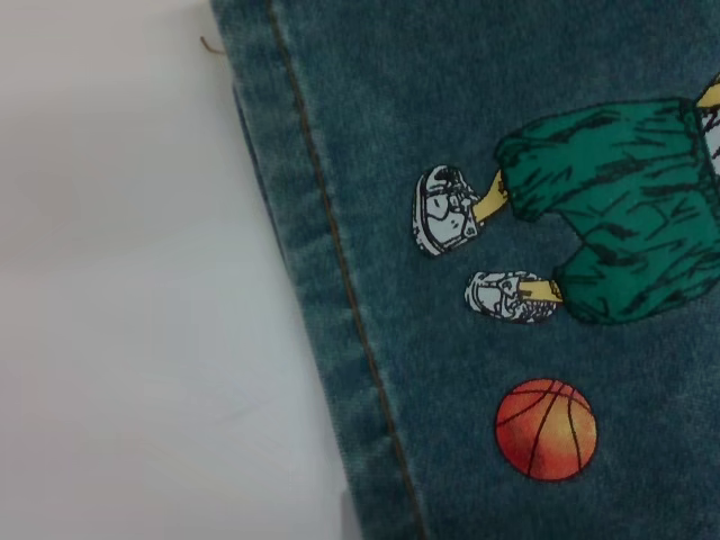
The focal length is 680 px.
please estimate depth for the surface at (127,268)
(in mm) ~202 millimetres
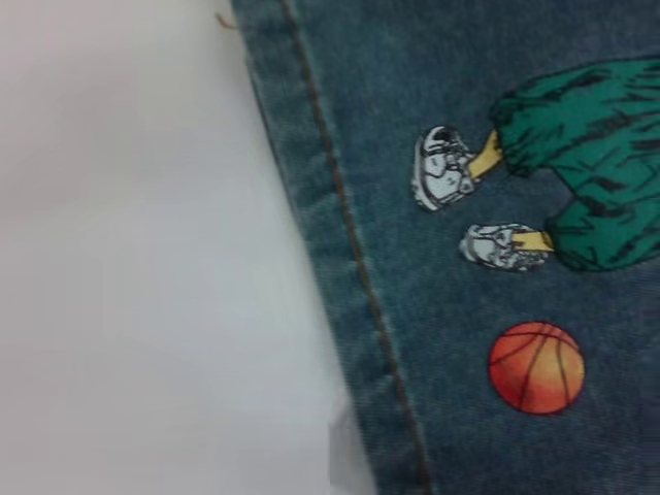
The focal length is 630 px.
please estimate depth for the stitched hem at (340,268)
(in mm) ~198 millimetres
